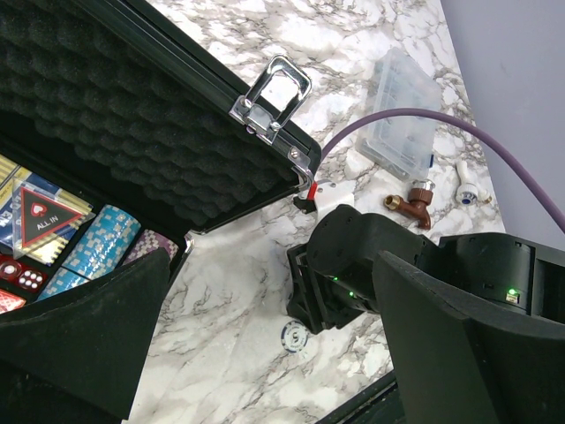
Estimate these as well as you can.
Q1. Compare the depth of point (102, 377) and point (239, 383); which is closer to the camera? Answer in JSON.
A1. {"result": "point (102, 377)"}

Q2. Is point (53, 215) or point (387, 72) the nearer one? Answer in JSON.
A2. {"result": "point (53, 215)"}

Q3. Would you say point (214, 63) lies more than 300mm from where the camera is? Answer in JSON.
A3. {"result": false}

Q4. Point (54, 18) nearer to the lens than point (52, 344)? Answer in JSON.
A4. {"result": false}

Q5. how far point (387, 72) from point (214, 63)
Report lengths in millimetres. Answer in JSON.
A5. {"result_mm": 482}

